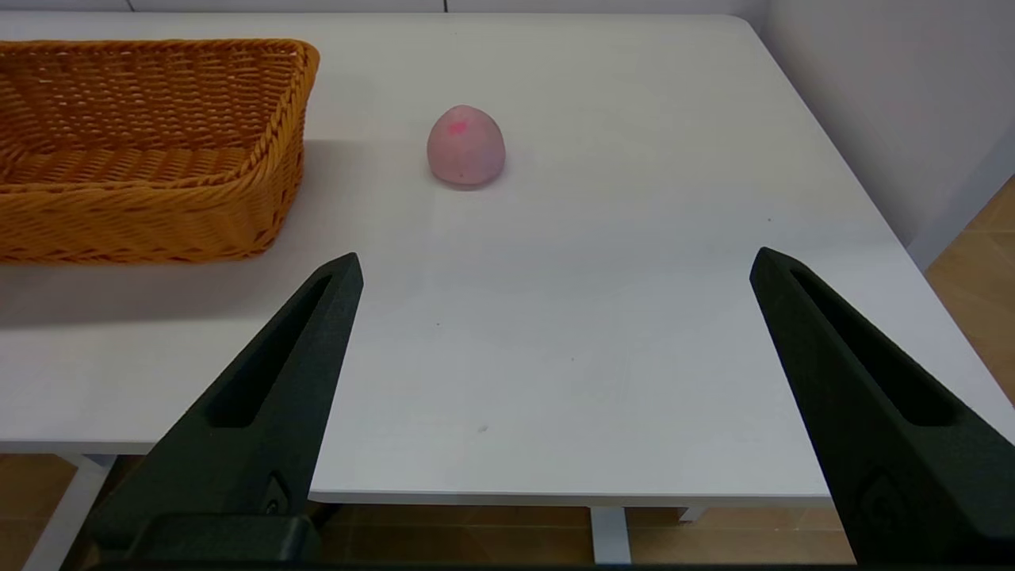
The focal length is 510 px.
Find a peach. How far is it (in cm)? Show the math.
Pixel: (467, 147)
Edge pixels: (466, 105), (466, 189)
Apparent size = 189 - 105 = 84 px
Real size ≈ 6.4 cm
Distance = focal length × real size / apparent size = 510 × 6.4 / 84 = 38.9 cm
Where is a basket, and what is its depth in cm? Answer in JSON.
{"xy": [159, 214], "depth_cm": 30.7}
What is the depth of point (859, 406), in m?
0.082
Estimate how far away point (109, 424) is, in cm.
27.9
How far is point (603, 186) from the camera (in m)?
0.403
